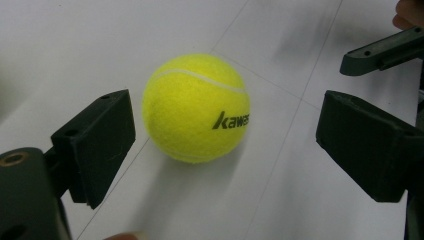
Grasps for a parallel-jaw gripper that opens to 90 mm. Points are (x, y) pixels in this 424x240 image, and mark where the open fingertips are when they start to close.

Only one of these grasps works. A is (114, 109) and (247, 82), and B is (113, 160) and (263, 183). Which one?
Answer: A

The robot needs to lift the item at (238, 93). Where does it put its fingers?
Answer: [[127, 97], [259, 131]]

